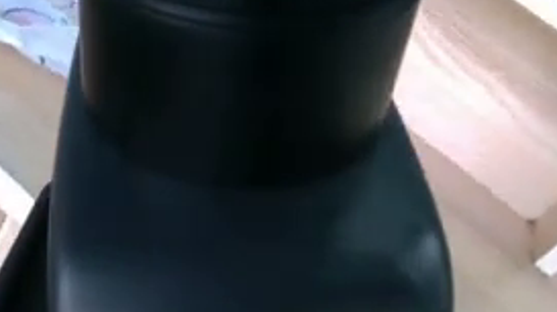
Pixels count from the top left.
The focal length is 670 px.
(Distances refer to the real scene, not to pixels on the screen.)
pixel (433,117) to pixel (472,76) straight line: 5 cm
range to pixel (472,76): 73 cm
sensor-to-pixel (509,182) distance: 74 cm
pixel (482,52) camera distance: 72 cm
camera depth of pixel (476,35): 72 cm
pixel (500,162) distance from viewpoint: 74 cm
pixel (488,196) z distance from camera: 74 cm
lens-to-pixel (433,117) distance: 75 cm
